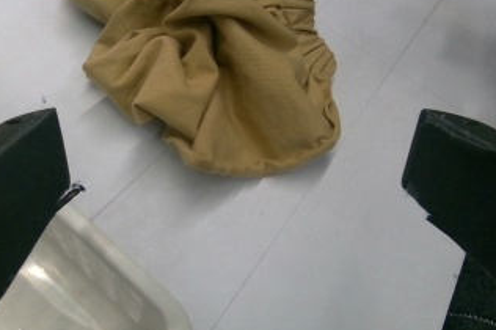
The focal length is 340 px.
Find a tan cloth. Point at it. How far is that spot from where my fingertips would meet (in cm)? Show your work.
Where the fingertips would meet: at (228, 137), depth ≈ 10.8 cm
Tan cloth: at (212, 62), depth ≈ 22.4 cm
Ahead = object depth - fingertip depth = 22.4 - 10.8 = 11.6 cm
Right of the fingertips ≈ -0.5 cm
Down from the fingertips ≈ -5.5 cm
Total distance = sqrt(ahead^2 + right^2 + down^2) = sqrt(11.6^2 + (-0.5)^2 + (-5.5)^2) = 12.8 cm
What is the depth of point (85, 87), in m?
0.250
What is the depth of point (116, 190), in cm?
21.4
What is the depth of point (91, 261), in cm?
13.3
